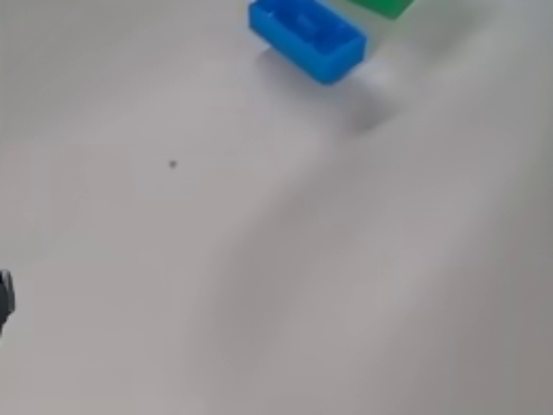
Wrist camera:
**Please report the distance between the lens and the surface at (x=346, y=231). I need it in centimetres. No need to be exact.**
About 21cm.

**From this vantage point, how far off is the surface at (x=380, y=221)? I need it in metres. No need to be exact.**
About 0.21m.

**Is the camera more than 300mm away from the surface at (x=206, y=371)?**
No.

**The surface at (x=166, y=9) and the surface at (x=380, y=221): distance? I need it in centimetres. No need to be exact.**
About 11cm.

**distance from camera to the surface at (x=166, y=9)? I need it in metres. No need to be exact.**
About 0.27m.

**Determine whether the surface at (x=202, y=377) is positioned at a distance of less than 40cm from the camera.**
Yes.

